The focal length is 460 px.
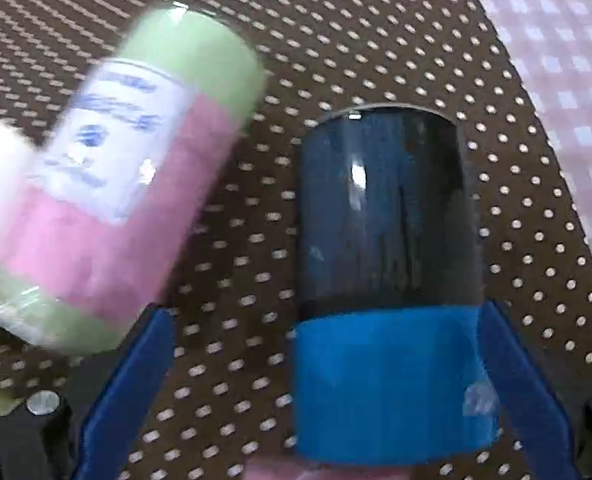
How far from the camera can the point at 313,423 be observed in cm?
12.6

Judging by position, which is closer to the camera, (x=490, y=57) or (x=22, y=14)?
(x=490, y=57)

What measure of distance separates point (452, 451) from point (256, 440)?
8.4cm

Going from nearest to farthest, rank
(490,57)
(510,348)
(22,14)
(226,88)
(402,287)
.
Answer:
1. (510,348)
2. (402,287)
3. (226,88)
4. (490,57)
5. (22,14)

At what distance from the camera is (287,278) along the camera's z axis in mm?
187

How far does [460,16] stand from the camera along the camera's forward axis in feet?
0.737

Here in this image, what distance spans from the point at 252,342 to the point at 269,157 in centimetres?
8.2

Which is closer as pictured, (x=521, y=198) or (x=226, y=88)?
(x=226, y=88)

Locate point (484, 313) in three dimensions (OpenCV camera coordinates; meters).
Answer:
(0.048, 0.020, 0.110)

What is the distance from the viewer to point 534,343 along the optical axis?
0.091 meters

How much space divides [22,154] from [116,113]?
5.8cm

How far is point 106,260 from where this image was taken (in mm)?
133

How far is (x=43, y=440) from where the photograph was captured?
0.222ft

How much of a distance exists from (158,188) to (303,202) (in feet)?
0.155

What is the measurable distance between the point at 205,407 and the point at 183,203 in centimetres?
8.2

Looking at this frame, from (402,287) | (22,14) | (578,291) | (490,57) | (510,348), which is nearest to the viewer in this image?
(510,348)

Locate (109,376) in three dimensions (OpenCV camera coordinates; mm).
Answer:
(-38, 29, 87)

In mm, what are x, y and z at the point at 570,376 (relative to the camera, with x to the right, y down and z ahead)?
(55, 30, 79)

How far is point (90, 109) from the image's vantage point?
0.461 ft

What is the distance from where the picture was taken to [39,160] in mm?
142

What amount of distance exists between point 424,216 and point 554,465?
7.9 centimetres

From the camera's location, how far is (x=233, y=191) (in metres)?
0.200

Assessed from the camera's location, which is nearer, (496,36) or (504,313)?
(504,313)
